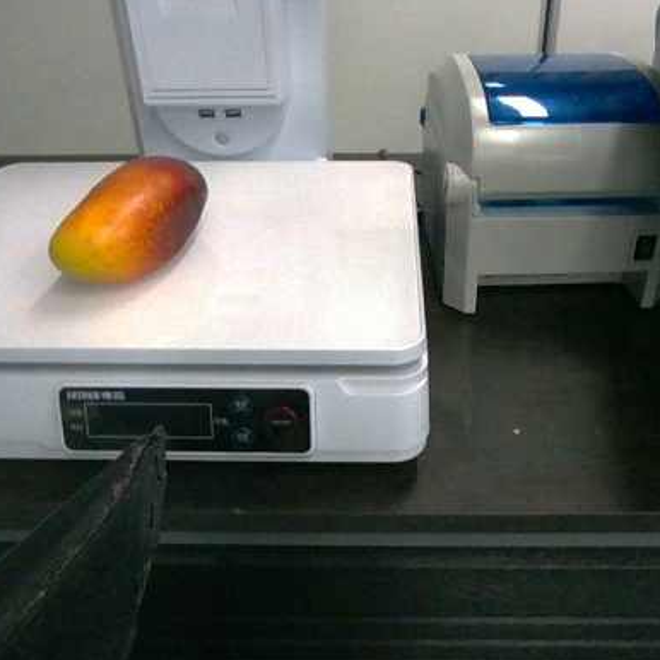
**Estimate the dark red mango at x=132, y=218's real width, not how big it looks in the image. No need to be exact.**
about 6 cm

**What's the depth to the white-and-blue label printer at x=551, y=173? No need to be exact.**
about 48 cm

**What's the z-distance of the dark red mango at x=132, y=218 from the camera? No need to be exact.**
about 38 cm

